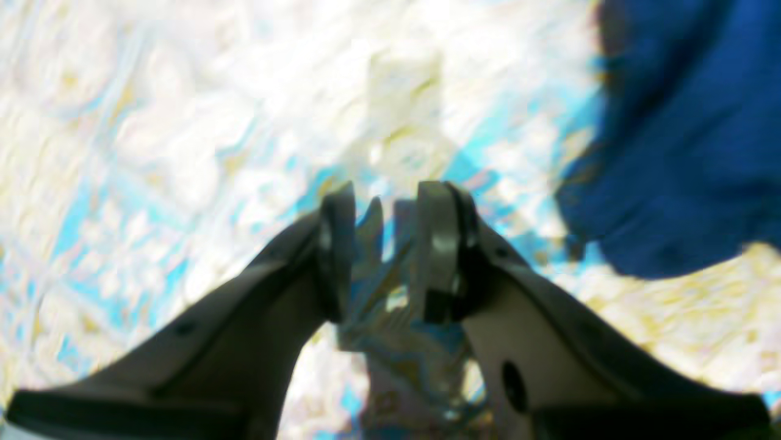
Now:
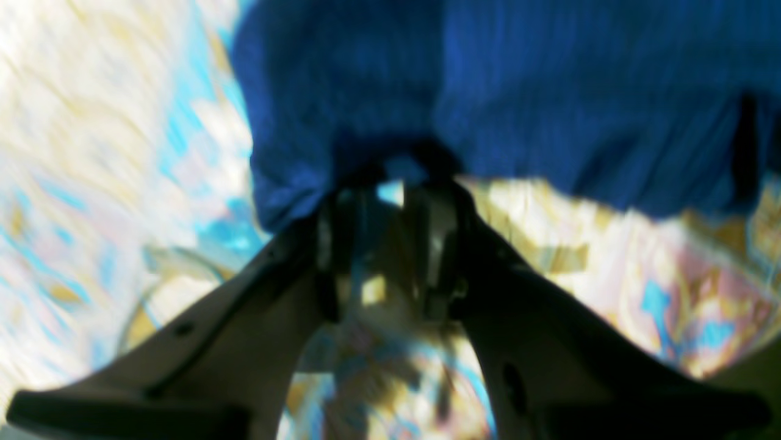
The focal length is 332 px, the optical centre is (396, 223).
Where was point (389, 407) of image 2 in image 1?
hidden
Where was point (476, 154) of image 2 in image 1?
[689, 203]
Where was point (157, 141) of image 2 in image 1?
[428, 153]
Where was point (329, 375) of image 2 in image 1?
hidden
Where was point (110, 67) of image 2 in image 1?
[412, 96]
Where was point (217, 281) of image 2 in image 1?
hidden
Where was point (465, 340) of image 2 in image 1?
hidden
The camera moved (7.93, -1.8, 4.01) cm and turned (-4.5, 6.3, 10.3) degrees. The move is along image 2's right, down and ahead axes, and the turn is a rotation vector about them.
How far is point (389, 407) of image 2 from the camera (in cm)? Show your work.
Match in image 1: hidden, so can't triangulate
Estimated depth: about 14.7 cm
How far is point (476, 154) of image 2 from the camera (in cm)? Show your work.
Match in image 1: (689, 203)
Lens distortion: small
With the camera's turn undone = (689, 203) rotated by (4.5, -6.3, -10.3) degrees = (623, 134)
Shift in x = 623 - 476 = 147 px
Pixels from centre = 623 - 396 = 227 px
Depth = (focal length * move right - pixels from centre * move ahead) / shift = (332 * 7.93 - 227 * 4.01) / 147 = (2632.76 - 910.27) / 147 = 1722.49 / 147 = 11.7 cm
